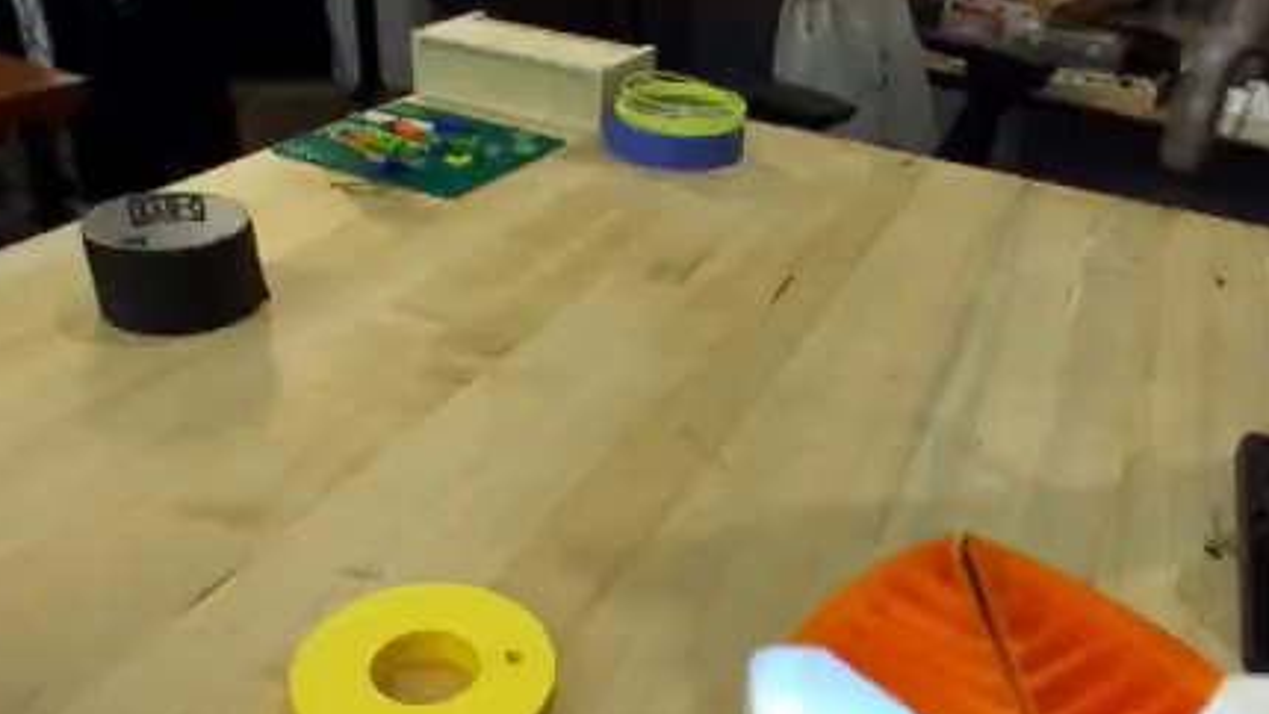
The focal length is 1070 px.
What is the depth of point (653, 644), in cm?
40.9
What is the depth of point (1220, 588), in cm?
47.2
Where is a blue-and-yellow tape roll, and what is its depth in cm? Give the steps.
Location: (671, 119)
Opposite edges: (607, 113), (741, 130)
Apparent size = √((741 - 607)² + (130 - 113)²) = 135 px
Actual size ≈ 10.9 cm
Depth = focal length × actual size / apparent size = 1070 × 10.9 / 135 = 86.4 cm
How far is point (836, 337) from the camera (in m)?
0.638
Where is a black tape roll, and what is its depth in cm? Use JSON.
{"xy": [172, 255], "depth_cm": 54.6}
